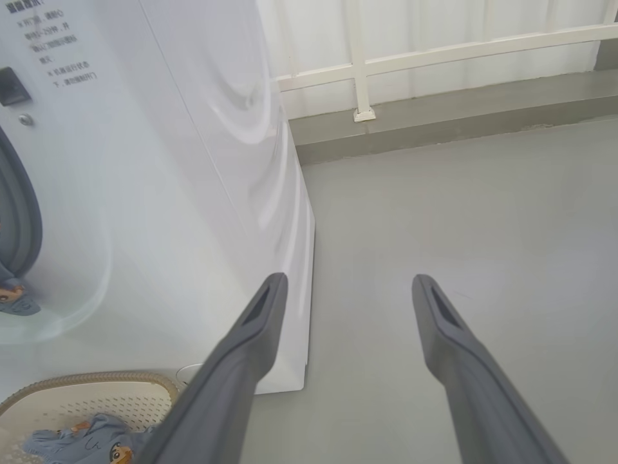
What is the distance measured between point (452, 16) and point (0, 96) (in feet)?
2.950

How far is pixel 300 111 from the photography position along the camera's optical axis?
0.955m

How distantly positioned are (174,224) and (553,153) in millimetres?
833

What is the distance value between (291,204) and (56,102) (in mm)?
346

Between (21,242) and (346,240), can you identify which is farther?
(346,240)

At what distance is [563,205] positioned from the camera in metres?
0.566

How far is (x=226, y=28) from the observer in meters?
0.327

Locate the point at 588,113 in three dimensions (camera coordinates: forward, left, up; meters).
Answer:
(0.753, -0.751, 0.319)

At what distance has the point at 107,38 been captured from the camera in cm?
17.3

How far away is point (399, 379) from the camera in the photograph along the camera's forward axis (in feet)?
1.381

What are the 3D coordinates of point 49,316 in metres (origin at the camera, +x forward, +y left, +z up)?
(0.360, 0.282, -0.092)

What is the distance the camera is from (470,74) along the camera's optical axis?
0.873 metres

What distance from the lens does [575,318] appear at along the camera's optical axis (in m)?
0.410

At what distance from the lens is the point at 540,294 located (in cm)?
45.1

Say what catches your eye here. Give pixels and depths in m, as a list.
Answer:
- white railing (508, 44): 0.760 m
- cream basket (89, 379): 0.407 m

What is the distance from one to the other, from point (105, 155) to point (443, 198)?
2.068 feet

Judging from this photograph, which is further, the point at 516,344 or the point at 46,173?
the point at 516,344

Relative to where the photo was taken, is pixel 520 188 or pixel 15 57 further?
pixel 520 188
